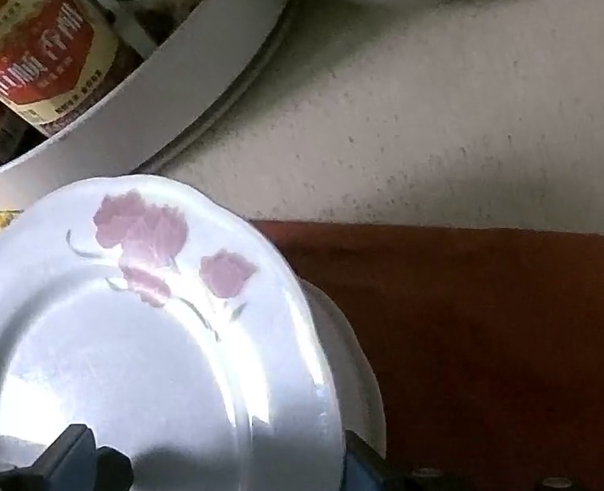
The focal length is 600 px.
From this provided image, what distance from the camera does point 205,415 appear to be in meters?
0.14

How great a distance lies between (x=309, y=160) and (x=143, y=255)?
0.394 ft

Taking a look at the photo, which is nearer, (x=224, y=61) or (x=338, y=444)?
(x=338, y=444)

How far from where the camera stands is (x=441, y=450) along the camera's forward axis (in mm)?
179

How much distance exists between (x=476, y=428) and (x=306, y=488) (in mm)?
78

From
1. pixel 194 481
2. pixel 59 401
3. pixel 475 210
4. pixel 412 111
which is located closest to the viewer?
pixel 194 481

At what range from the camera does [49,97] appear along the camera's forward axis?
243 millimetres

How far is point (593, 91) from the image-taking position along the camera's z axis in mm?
221

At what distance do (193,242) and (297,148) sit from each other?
5.04 inches

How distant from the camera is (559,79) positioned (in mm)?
230

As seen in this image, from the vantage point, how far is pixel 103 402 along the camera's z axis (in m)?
0.16

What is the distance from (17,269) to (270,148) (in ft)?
0.45

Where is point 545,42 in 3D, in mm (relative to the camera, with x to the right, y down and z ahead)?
(110, -91, 242)

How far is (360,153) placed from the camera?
0.832ft

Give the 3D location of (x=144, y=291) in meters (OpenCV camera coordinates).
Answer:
(-0.043, 0.012, 0.160)

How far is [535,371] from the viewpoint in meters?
0.18

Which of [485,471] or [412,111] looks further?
[412,111]

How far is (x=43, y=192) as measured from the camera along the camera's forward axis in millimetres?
283

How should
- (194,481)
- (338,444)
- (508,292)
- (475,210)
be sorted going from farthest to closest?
(475,210), (508,292), (194,481), (338,444)

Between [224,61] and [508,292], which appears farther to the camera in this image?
[224,61]

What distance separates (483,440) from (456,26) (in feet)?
0.62

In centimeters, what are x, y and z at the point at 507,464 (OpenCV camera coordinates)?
(6.4, 6.4, 16.7)

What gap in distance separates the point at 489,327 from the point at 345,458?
93 millimetres
